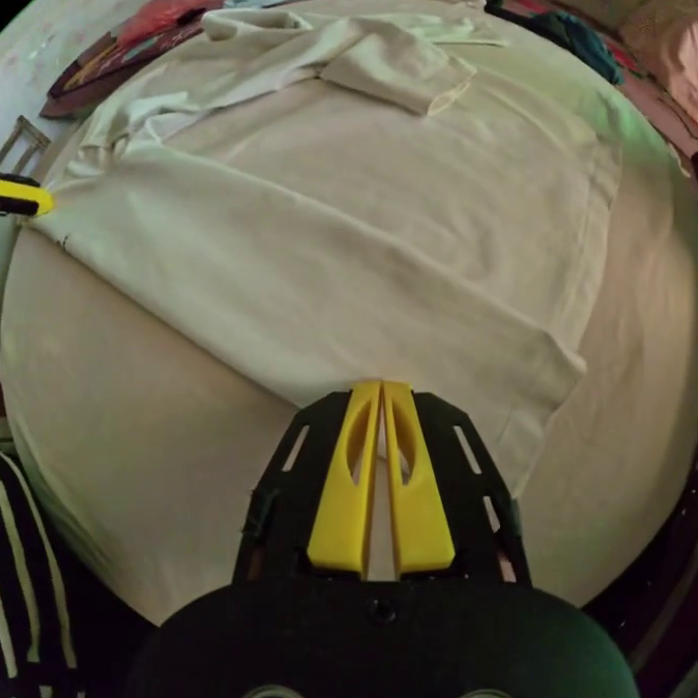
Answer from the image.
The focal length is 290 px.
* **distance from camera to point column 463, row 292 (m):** 0.166
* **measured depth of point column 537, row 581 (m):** 0.128
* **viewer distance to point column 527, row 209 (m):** 0.176
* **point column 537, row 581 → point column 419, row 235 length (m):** 0.247
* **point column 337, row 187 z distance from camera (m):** 0.189
